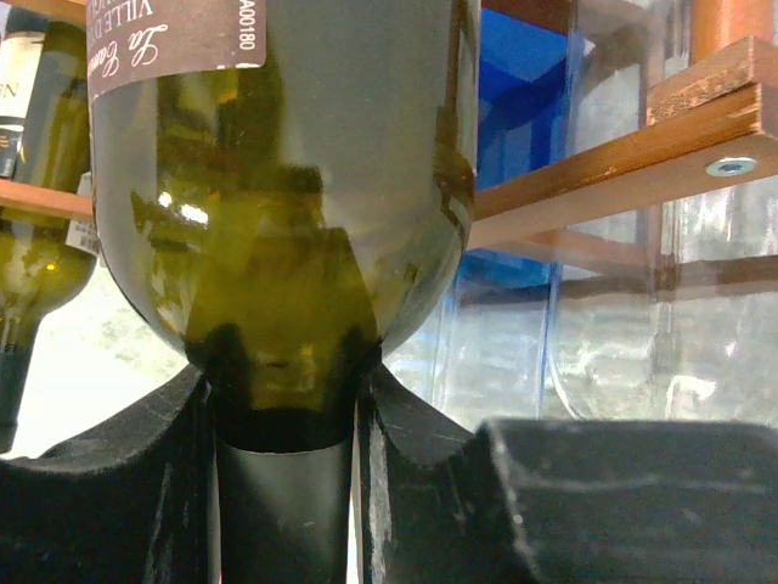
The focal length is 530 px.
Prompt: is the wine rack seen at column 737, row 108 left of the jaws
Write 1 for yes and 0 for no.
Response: 0

